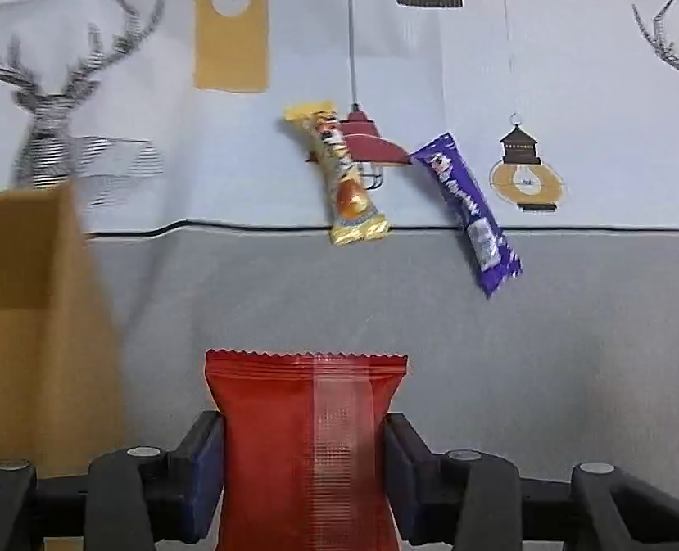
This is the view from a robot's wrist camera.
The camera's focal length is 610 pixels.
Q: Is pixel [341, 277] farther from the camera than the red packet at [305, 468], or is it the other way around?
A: Pixel [341, 277], by depth.
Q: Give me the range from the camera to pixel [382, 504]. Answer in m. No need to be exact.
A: Its depth is about 0.13 m.
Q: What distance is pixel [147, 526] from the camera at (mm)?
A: Somewhere near 73 mm.
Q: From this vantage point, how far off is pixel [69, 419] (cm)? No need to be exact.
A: The camera is 21 cm from pixel [69, 419].
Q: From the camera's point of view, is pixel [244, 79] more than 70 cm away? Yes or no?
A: no
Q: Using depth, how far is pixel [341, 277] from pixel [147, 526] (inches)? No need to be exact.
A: My estimate is 13 in.
